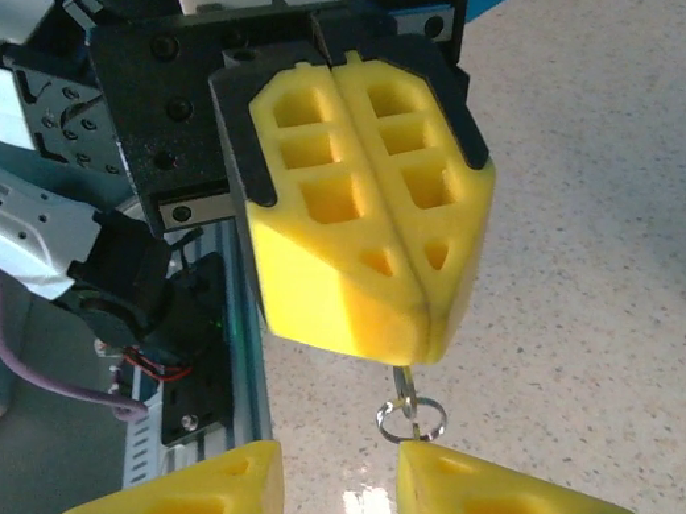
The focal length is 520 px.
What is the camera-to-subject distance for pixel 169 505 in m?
0.070

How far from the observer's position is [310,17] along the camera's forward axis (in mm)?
129

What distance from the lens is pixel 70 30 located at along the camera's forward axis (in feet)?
0.783

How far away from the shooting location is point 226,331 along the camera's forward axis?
47.1 cm

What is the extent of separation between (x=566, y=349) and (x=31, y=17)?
33.9 centimetres

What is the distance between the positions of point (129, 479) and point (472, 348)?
0.314 m

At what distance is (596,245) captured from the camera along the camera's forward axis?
0.352 metres

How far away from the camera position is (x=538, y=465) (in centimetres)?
29.1

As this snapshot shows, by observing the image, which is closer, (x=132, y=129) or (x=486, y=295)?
(x=132, y=129)

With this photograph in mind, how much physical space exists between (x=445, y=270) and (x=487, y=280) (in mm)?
299

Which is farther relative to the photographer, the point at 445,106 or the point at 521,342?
the point at 521,342

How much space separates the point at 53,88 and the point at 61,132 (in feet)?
0.066

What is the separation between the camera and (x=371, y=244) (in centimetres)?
9.4

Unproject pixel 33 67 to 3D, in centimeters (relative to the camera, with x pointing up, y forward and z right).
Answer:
(8.0, 21.6, -13.0)

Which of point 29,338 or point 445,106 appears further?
point 29,338

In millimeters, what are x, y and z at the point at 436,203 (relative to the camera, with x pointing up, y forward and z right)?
(11, 107, 19)

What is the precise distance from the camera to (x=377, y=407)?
36.1cm

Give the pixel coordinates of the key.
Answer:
[408,402]
